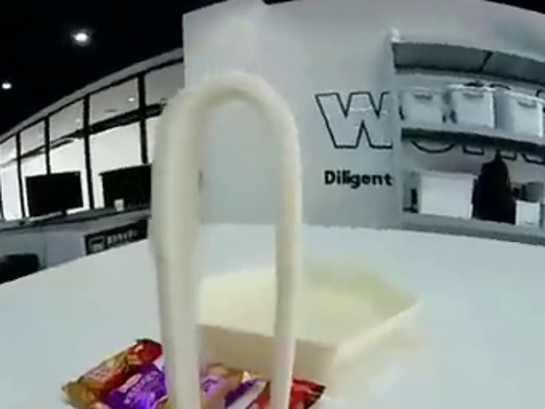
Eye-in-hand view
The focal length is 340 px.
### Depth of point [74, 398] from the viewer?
0.163 meters.

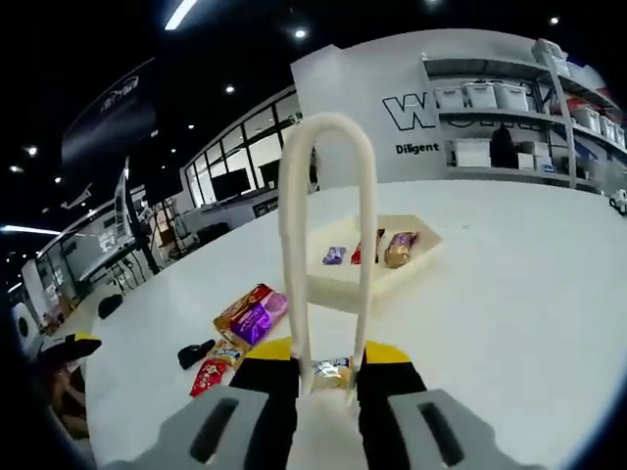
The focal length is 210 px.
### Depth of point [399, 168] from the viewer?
2.223 meters.

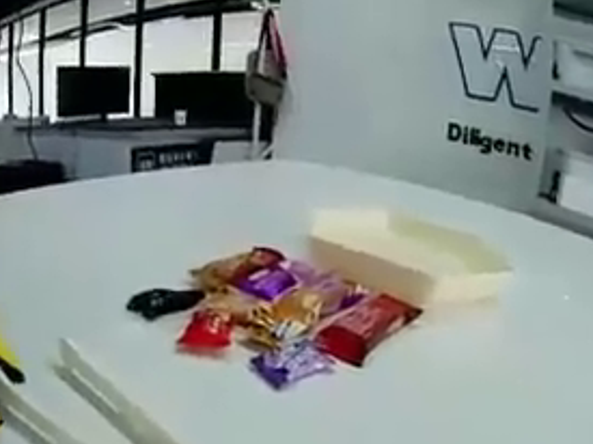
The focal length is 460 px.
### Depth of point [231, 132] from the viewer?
2.672 meters.

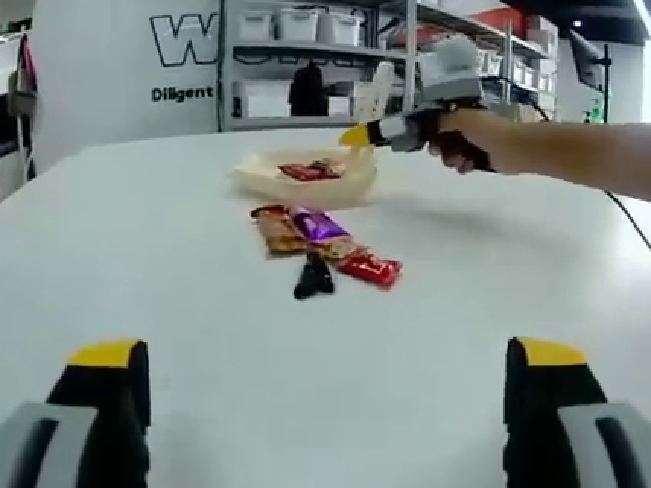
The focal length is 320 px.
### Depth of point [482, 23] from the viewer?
2.426 meters.

